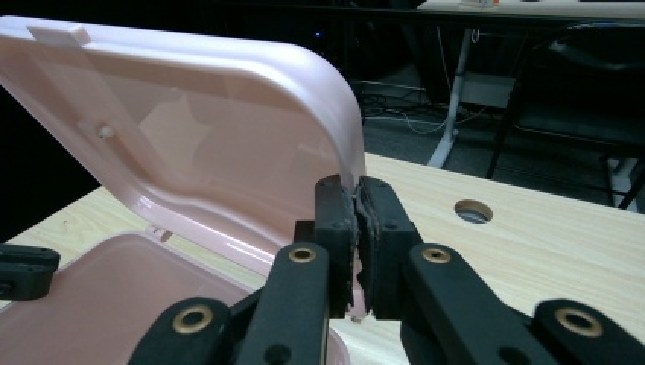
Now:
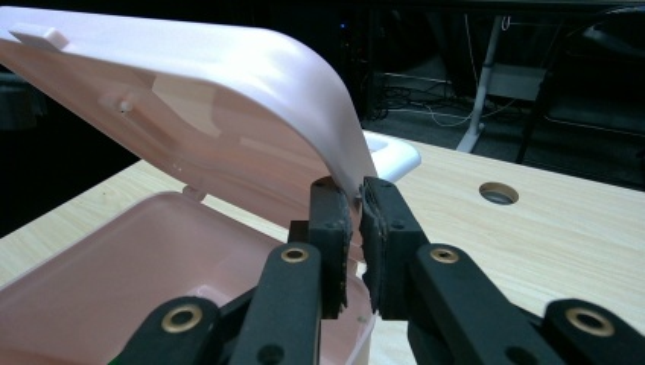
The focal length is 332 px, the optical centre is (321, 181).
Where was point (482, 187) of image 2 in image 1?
[458, 205]
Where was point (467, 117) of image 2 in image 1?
[442, 124]
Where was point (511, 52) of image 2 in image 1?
[482, 59]
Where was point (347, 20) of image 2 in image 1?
[323, 29]
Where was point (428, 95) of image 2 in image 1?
[403, 102]
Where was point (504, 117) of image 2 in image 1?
[477, 123]
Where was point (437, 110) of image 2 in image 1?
[412, 117]
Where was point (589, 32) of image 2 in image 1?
[553, 46]
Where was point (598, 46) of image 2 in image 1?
[562, 58]
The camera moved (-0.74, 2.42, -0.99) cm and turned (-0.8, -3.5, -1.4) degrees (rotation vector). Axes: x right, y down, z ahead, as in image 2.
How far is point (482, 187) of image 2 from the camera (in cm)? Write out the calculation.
Same point in image 1: (458, 205)
Lens distortion: small
Without the rotation = (458, 205) rotated by (0.8, 3.5, 1.4) degrees = (482, 205)
Shift in y = 205 - 187 = 18 px
Pixels from centre = 205 - 181 = 24 px
Depth = (focal length * move down - pixels from centre * move ahead) / shift = (332 * 2.42 - 24 * (-0.99)) / 18 = (803.44 - (-23.76)) / 18 = 827.2 / 18 = 46.0 cm
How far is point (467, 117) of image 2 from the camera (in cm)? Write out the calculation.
Same point in image 1: (442, 124)
Lens distortion: small
Without the rotation = (442, 124) rotated by (0.8, 3.5, 1.4) degrees = (467, 121)
Shift in y = 121 - 117 = 4 px, too small to triangulate
Estimated depth ~ 188.4 cm
